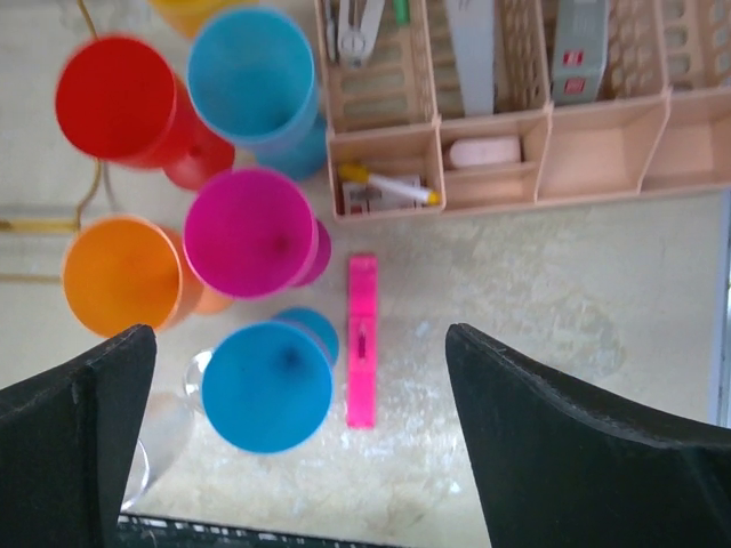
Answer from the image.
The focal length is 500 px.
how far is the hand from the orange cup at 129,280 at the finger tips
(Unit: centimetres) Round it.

about 27 centimeters

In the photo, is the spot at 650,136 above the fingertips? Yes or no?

yes

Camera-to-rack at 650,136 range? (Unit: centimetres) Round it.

about 37 centimeters

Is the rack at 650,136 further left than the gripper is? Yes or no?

no

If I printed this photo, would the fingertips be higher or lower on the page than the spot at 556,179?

lower

